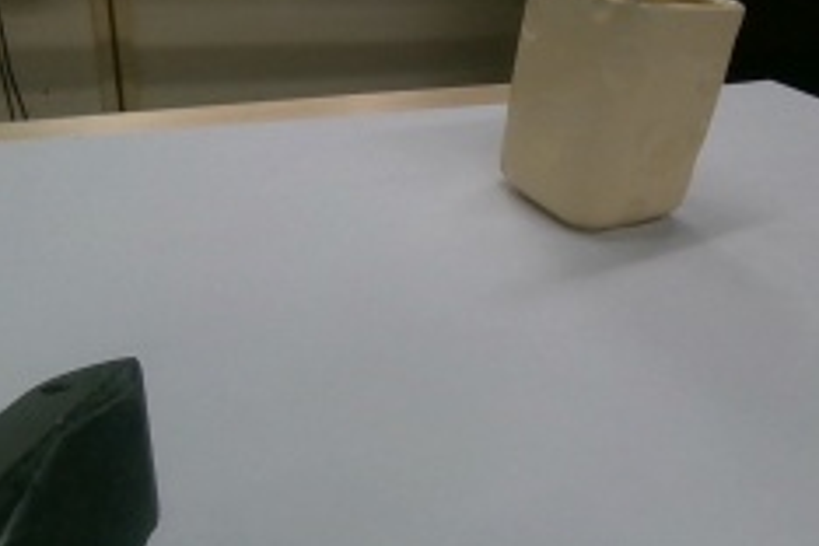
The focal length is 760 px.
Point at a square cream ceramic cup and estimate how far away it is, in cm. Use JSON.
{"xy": [624, 54], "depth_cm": 32.6}
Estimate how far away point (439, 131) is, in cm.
47.8
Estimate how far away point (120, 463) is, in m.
0.084
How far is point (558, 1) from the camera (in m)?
0.342
